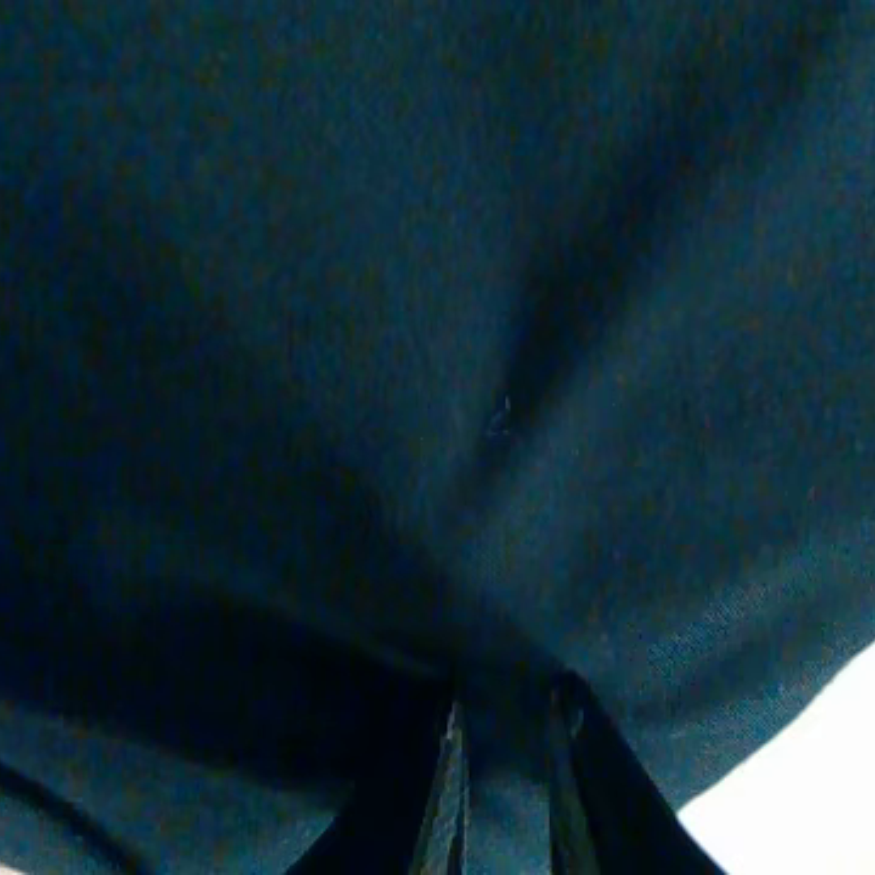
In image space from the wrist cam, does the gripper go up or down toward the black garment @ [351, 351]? up
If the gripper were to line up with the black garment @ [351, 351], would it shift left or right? left
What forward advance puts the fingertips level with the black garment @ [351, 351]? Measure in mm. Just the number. 10
